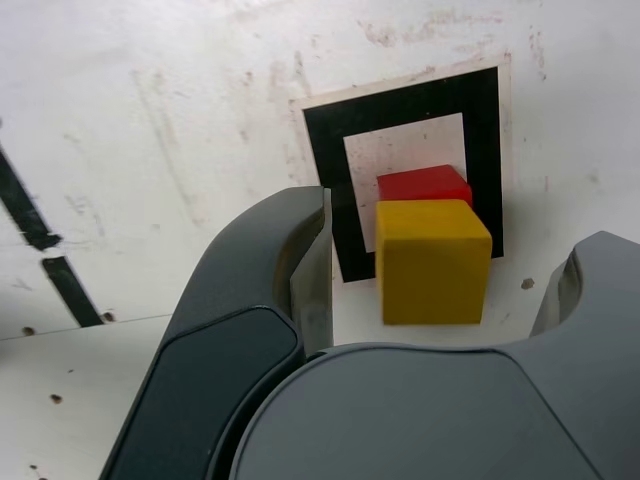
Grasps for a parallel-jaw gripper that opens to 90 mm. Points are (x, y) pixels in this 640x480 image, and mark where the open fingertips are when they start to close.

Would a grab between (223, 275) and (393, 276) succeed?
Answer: No

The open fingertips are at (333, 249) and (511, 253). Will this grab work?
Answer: Yes

